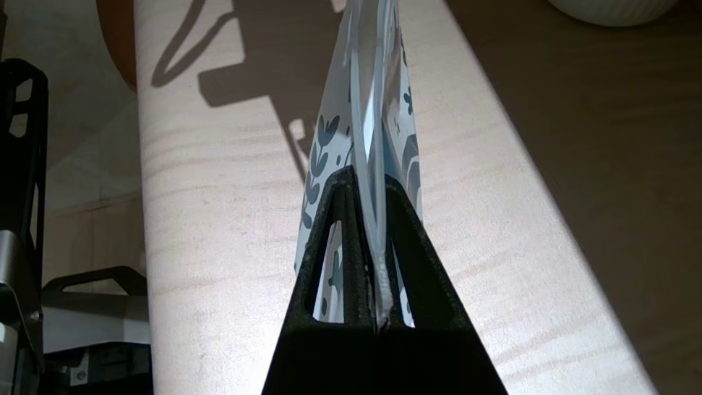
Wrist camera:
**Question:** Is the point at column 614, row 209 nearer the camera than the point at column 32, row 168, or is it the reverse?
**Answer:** the point at column 614, row 209

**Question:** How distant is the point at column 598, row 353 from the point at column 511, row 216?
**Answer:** roughly 7.1 centimetres

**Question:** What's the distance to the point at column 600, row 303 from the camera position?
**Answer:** roughly 21.8 centimetres

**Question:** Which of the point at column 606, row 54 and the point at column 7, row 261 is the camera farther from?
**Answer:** the point at column 7, row 261

